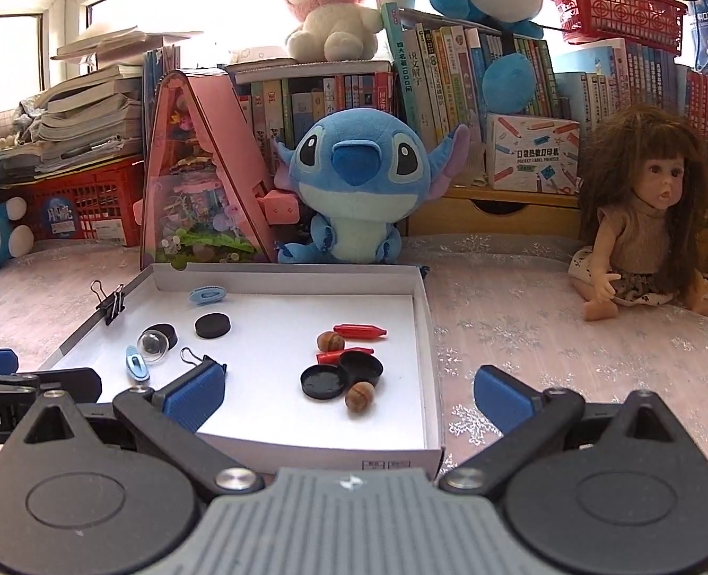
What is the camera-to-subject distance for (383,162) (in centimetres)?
36.3

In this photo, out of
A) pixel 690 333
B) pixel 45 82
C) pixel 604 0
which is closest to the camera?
pixel 690 333

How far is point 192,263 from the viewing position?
1.360ft

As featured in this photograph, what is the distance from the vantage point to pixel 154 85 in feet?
1.449

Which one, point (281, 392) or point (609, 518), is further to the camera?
point (281, 392)

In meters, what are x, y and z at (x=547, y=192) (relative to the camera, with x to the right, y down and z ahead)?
(0.253, -0.122, 0.464)

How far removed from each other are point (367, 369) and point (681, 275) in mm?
386

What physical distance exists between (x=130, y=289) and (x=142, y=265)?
0.086 meters

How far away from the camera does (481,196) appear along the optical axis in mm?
472

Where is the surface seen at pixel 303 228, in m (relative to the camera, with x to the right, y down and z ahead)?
(-0.059, -0.069, 0.453)

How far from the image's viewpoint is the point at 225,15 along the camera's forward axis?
568 millimetres

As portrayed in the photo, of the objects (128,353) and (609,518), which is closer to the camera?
(609,518)

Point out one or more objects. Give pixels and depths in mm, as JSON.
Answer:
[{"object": "pink cloth", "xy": [570, 336], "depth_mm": 334}]

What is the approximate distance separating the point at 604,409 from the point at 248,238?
392 mm

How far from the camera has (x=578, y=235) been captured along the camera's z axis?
0.462 metres

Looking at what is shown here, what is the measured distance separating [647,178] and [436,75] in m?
0.305

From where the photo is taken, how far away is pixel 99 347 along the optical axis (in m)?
0.312

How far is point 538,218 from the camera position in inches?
18.41
